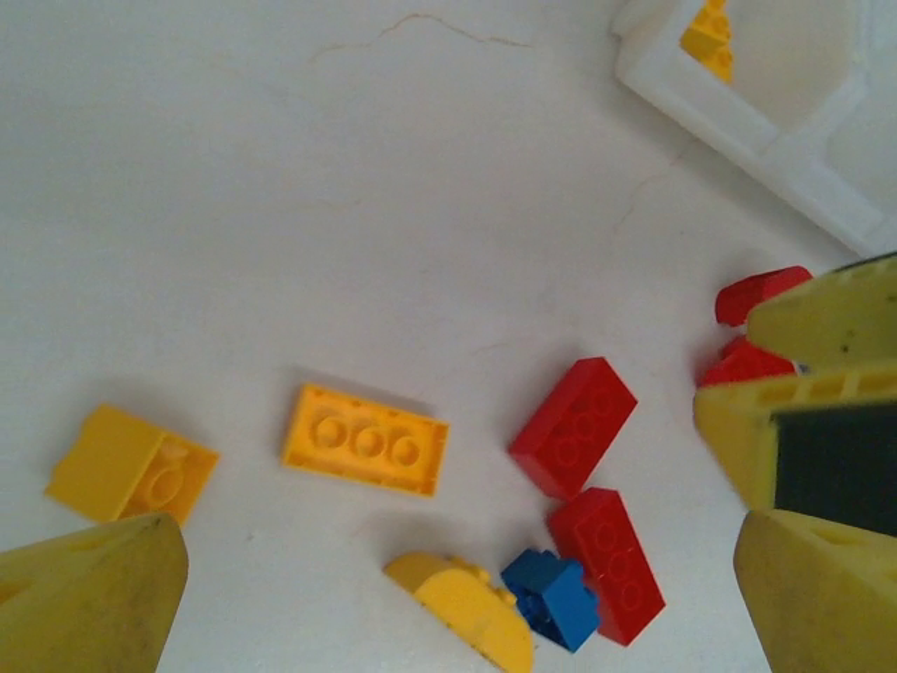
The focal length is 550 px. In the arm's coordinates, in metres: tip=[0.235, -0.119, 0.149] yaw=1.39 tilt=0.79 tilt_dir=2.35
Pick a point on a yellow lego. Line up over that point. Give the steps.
Yellow lego: pixel (344, 435)
Going straight down, the gripper lands at: (280, 483)
Offset right in the image ≈ 0.021 m
Offset up in the image ≈ 0.018 m
Image right, in the arm's axes = (cos(yaw), sin(yaw)) = (cos(1.39), sin(1.39)) = (0.180, 0.984)
Image up, in the arm's axes = (-sin(yaw), cos(yaw)) = (-0.984, 0.180)
Move = offset right · image right + offset up · image up = 0.021 · (0.180, 0.984) + 0.018 · (-0.984, 0.180) = (-0.014, 0.024) m
New position = tip + move = (0.235, -0.119) + (-0.014, 0.024) = (0.221, -0.095) m
Length of the move = √((-0.014)² + 0.024²) = 0.028 m
Lined up before moving (within 0.02 m)? 0.028 ≥ 0.02, so no
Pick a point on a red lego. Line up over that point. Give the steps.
Red lego: pixel (575, 426)
Going straight down, the gripper lands at: (280, 483)
Offset right in the image ≈ 0.127 m
Offset up in the image ≈ 0.020 m
Image right, in the arm's axes = (cos(yaw), sin(yaw)) = (cos(1.39), sin(1.39)) = (0.180, 0.984)
Image up, in the arm's axes = (-sin(yaw), cos(yaw)) = (-0.984, 0.180)
Move = offset right · image right + offset up · image up = 0.127 · (0.180, 0.984) + 0.020 · (-0.984, 0.180) = (0.003, 0.129) m
New position = tip + move = (0.235, -0.119) + (0.003, 0.129) = (0.238, 0.010) m
Length of the move = √(0.003² + 0.129²) = 0.129 m
Lined up before moving (within 0.02 m)? 0.129 ≥ 0.02, so no
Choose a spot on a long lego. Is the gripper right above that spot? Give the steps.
Long lego: pixel (450, 588)
Going straight down, the gripper lands at: (280, 483)
Offset right in the image ≈ 0.057 m
Offset up in the image ≈ -0.038 m
Image right, in the arm's axes = (cos(yaw), sin(yaw)) = (cos(1.39), sin(1.39)) = (0.180, 0.984)
Image up, in the arm's axes = (-sin(yaw), cos(yaw)) = (-0.984, 0.180)
Move = offset right · image right + offset up · image up = 0.057 · (0.180, 0.984) + (-0.038) · (-0.984, 0.180) = (0.048, 0.049) m
New position = tip + move = (0.235, -0.119) + (0.048, 0.049) = (0.283, -0.070) m
Length of the move = √(0.048² + 0.049²) = 0.069 m
Lined up (within 0.02 m)? 0.069 ≥ 0.02, so no
